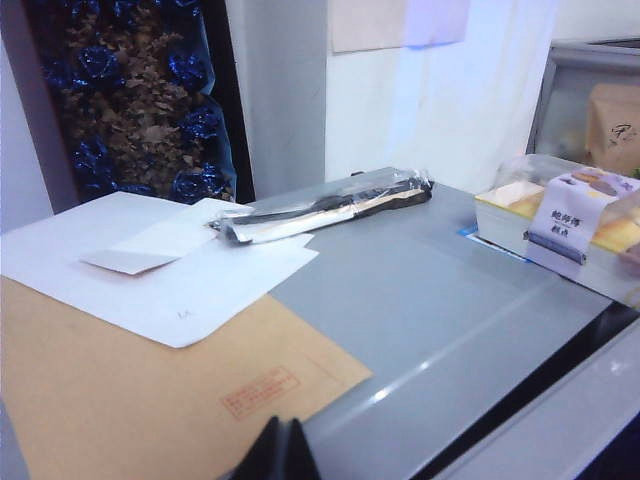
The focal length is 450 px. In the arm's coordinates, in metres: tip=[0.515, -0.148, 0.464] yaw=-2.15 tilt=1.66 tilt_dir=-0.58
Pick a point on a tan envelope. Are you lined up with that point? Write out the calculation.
Tan envelope: at (131, 391)
Where the gripper would land if lowered straight down: below the picture
Error right in the picture ≈ -0.088 m
Error up in the picture ≈ 0.096 m
Picture right, in the arm's axes = (cos(yaw), sin(yaw)) = (cos(-2.15), sin(-2.15)) = (-0.547, -0.837)
Picture up, in the arm's axes = (-sin(yaw), cos(yaw)) = (0.837, -0.547)
Move = error right × picture right + error up × picture up = -0.088 × (-0.547, -0.837) + 0.096 × (0.837, -0.547) = (0.128, 0.021) m
New position = tip + move = (0.515, -0.148) + (0.128, 0.021) = (0.643, -0.127) m
Distance to move = √(0.128² + 0.021²) = 0.130 m
Lined up (within 0.02 m)? 0.130 ≥ 0.02, so no
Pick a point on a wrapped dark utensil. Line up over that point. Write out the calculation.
Wrapped dark utensil: at (320, 205)
Where the gripper would land if lowered straight down: below the picture
Error right in the picture ≈ -0.003 m
Error up in the picture ≈ 0.305 m
Picture right, in the arm's axes = (cos(yaw), sin(yaw)) = (cos(-2.15), sin(-2.15)) = (-0.547, -0.837)
Picture up, in the arm's axes = (-sin(yaw), cos(yaw)) = (0.837, -0.547)
Move = error right × picture right + error up × picture up = -0.003 × (-0.547, -0.837) + 0.305 × (0.837, -0.547) = (0.257, -0.164) m
New position = tip + move = (0.515, -0.148) + (0.257, -0.164) = (0.772, -0.312) m
Distance to move = √(0.257² + (-0.164)²) = 0.305 m
Lined up before the move (within 0.02 m)? 0.305 ≥ 0.02, so no
